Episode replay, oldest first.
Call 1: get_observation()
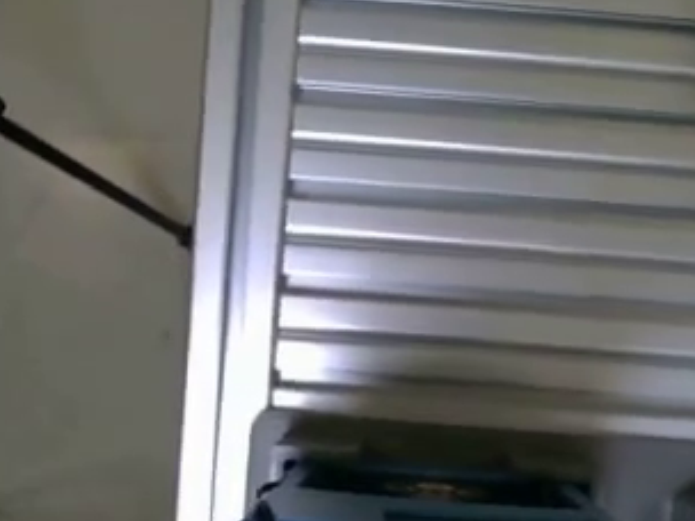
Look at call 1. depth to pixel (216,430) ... 378 mm
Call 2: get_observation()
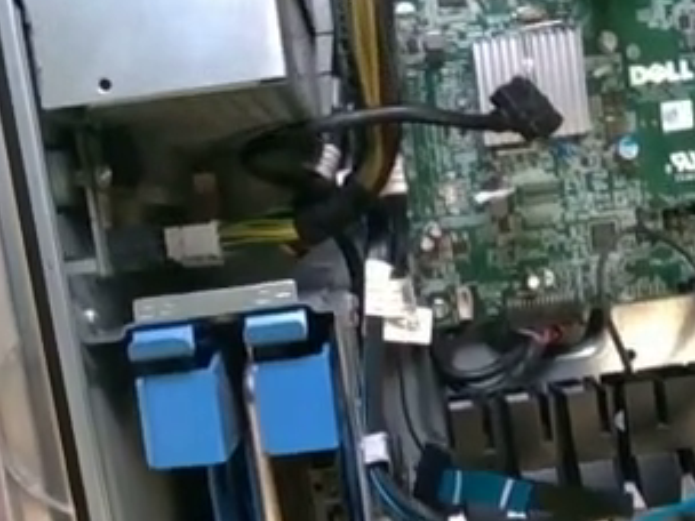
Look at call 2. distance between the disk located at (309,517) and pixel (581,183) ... 198 mm
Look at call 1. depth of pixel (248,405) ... 378 mm
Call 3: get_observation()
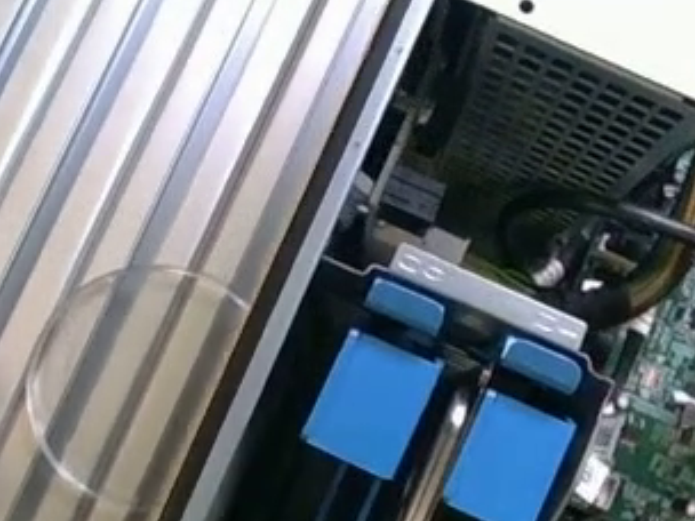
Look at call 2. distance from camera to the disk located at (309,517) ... 253 mm
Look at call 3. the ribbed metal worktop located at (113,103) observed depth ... 377 mm
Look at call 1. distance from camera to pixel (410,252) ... 381 mm
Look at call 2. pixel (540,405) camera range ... 311 mm
